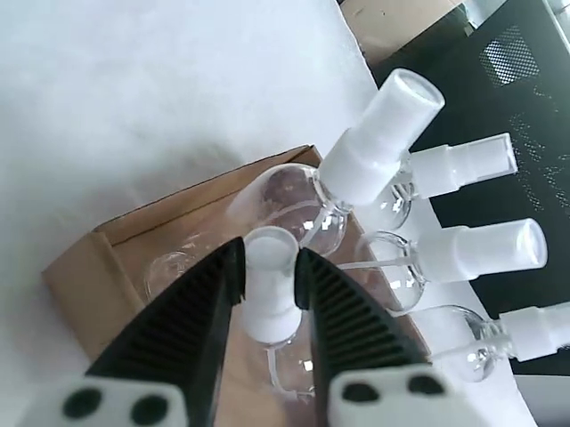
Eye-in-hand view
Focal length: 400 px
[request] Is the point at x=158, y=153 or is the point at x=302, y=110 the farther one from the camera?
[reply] The point at x=302, y=110
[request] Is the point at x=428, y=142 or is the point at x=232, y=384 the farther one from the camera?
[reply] The point at x=428, y=142
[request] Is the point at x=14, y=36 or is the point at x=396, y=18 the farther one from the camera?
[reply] The point at x=396, y=18
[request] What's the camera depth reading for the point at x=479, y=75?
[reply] 512 mm
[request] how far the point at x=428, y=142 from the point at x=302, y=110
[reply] 289 mm
